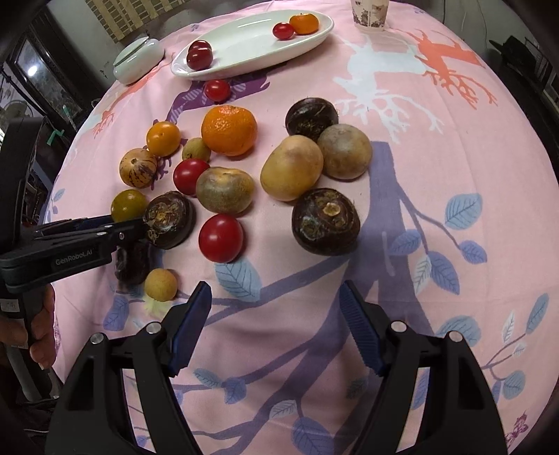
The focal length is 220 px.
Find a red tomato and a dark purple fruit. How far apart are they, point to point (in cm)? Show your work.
Red tomato: at (222, 234), depth: about 13.2 cm
Dark purple fruit: at (325, 218), depth: about 12.1 cm
Offset in the image plane: about 6.2 cm
Depth offset = 13.2 - 12.1 = 1.1 cm
Total distance = sqrt(offset in the image plane^2 + depth offset^2) = sqrt(6.2^2 + 1.1^2) = 6.3 cm
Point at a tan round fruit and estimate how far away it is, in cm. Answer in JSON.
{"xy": [161, 286], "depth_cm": 13.5}
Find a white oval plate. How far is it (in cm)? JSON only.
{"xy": [245, 44], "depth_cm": 25.1}
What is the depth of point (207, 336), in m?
0.13
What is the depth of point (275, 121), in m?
0.18
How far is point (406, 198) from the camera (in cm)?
13.4
